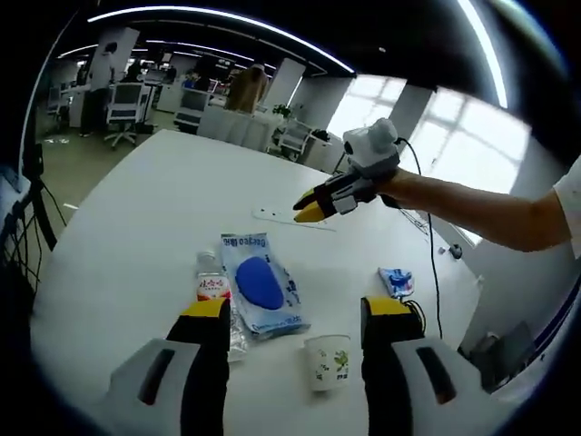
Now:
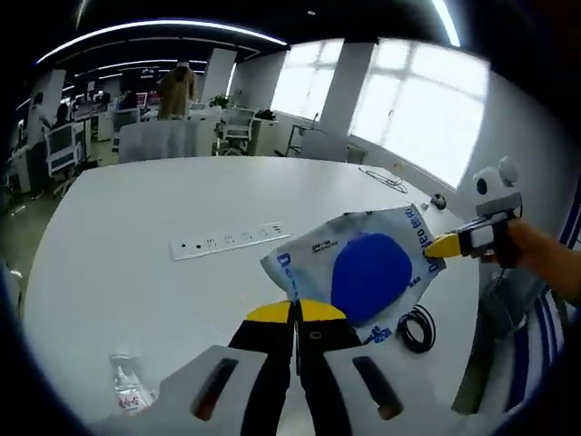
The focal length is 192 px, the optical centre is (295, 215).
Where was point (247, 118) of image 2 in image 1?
[304, 133]
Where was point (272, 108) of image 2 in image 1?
[328, 130]
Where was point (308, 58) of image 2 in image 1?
[370, 91]
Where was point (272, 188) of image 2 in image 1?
hidden
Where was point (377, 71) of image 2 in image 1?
[430, 118]
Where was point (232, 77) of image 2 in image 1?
[296, 90]
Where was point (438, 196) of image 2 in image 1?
[456, 246]
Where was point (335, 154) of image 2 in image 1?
hidden
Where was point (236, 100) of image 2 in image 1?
[296, 113]
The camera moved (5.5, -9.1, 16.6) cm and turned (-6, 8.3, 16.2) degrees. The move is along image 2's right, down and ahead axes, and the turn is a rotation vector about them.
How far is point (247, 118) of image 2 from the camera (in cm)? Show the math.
Same point in image 1: (304, 133)
Lens distortion: too large to triangulate
Estimated depth ≈ 280.4 cm
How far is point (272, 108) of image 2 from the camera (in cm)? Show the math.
Same point in image 1: (328, 130)
Lens distortion: too large to triangulate
Estimated depth ≈ 402.5 cm
